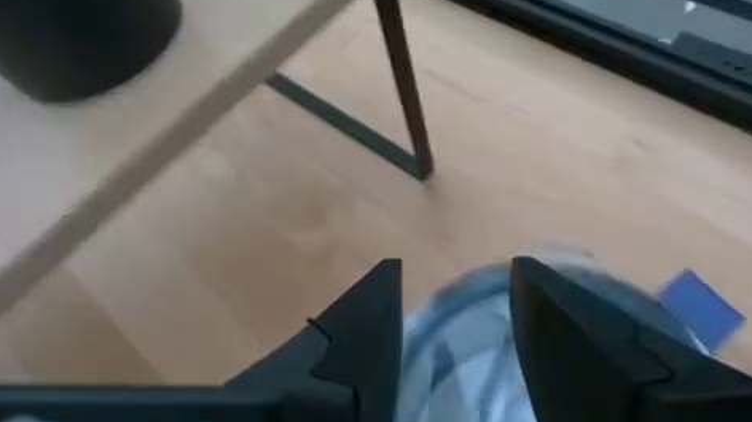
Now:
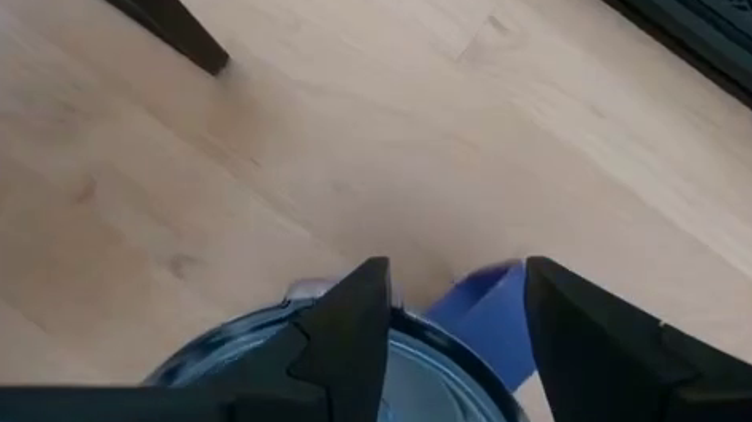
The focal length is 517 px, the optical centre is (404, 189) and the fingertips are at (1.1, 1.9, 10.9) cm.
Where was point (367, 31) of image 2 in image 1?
[535, 150]
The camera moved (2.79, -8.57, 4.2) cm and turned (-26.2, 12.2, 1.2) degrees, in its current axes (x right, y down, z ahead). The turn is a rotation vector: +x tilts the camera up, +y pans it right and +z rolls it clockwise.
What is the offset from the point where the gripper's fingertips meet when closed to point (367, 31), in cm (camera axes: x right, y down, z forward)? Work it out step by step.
In image 1: (535, 150)
Lens distortion: small
Corrected for the turn = (535, 150) rotated by (26.2, -12.2, -1.2) degrees = (428, -113)
Shift in y = -113 - 31 = -144 px
Pixels from centre = -113 - 189 = -302 px
Depth = (focal length * move down - pixels from centre * move ahead) / shift = (517 * (-8.57) - (-302) * 4.2) / (-144) = (-4430.69 - (-1268.4)) / (-144) = -3162.29 / (-144) = 22.0 cm
Right of the camera = (x - centre x) * depth / focal length = (367 - 404) * 22.0 / 517 = -1.6 cm
Down from the camera = (y - centre y) * depth / focal length = (31 - 189) * 22.0 / 517 = -6.7 cm
Offset = (right, down, depth) - fingertips = (-1.6, -6.7, 22.0) - (1.1, 1.9, 10.9) = (-2.7, -8.6, 11.1) cm
If I closed now, would that point be between the fingertips? no
